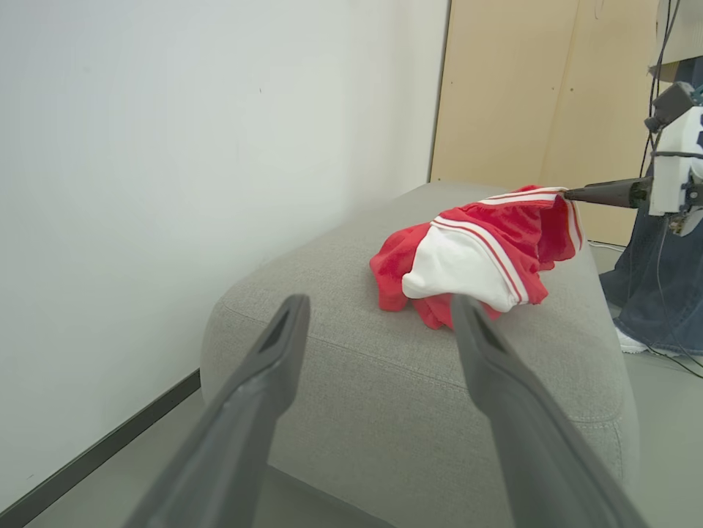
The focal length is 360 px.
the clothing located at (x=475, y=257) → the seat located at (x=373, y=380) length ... 7.0 in
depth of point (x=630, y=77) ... 53.8 in
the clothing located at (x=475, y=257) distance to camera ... 14.7 in
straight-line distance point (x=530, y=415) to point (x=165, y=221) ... 27.1 in
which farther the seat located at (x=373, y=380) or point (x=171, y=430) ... point (x=171, y=430)
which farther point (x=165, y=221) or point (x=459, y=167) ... point (x=459, y=167)
